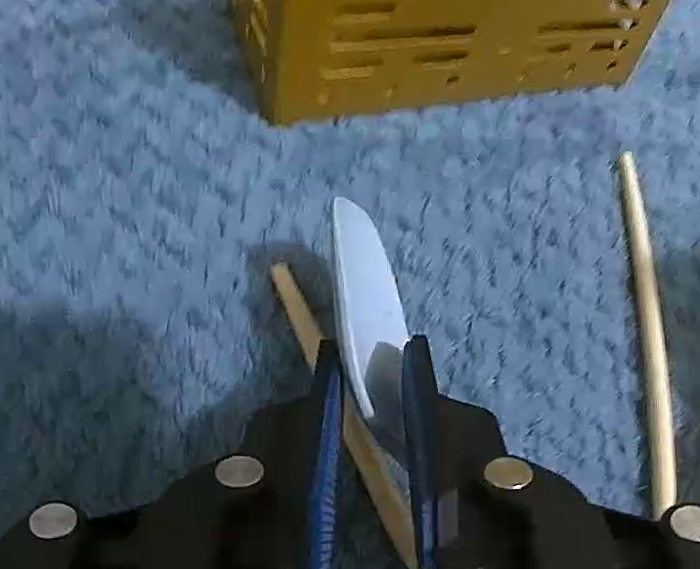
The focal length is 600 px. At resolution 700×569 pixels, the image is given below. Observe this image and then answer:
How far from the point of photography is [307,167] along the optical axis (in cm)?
17.7

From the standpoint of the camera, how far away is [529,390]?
152 mm

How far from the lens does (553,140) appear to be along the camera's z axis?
0.199m

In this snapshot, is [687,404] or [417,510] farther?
[687,404]

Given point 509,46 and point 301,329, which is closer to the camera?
point 301,329

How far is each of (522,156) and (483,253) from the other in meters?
0.044

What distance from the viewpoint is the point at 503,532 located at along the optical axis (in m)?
0.075

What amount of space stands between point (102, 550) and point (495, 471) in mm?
55

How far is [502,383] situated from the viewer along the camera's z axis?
0.498 feet

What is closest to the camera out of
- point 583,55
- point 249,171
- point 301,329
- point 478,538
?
point 478,538

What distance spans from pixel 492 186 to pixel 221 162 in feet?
0.273

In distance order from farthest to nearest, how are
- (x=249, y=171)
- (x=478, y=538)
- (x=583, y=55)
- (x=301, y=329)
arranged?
(x=583, y=55)
(x=249, y=171)
(x=301, y=329)
(x=478, y=538)

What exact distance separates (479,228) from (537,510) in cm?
11.3

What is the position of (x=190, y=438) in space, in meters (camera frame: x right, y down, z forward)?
(-0.037, 0.036, 0.134)

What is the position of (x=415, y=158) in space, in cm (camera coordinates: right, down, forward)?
(2.0, -3.9, 18.5)

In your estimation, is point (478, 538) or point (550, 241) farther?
point (550, 241)

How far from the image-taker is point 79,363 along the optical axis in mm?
137

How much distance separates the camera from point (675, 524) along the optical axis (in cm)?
6.7

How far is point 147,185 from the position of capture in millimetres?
166

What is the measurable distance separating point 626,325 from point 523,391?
4.2 cm

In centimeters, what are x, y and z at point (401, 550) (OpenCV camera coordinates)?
(1.1, 6.0, 12.6)

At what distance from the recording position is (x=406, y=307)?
15.9 cm
